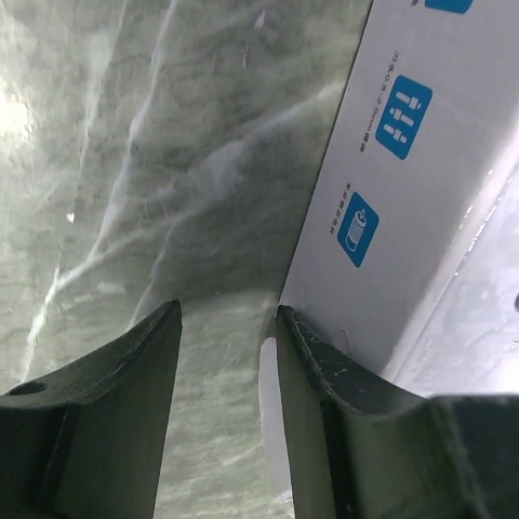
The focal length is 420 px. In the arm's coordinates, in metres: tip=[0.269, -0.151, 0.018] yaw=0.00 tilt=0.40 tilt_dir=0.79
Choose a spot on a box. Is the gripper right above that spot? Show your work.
Box: pixel (442, 267)
Where the gripper would land: (221, 295)
Error right in the picture ≈ 0.036 m
Error up in the picture ≈ 0.047 m
Picture right, in the arm's axes = (cos(yaw), sin(yaw)) = (cos(0.00), sin(0.00)) = (1.000, 0.000)
Picture up, in the arm's axes = (-sin(yaw), cos(yaw)) = (0.000, 1.000)
Move = error right * picture right + error up * picture up = 0.036 * (1.000, 0.000) + 0.047 * (0.000, 1.000) = (0.036, 0.047) m
New position = tip + move = (0.269, -0.151) + (0.036, 0.047) = (0.305, -0.104) m
Length of the move = sqrt(0.036^2 + 0.047^2) = 0.059 m
Lined up (within 0.02 m)? 0.059 >= 0.02, so no
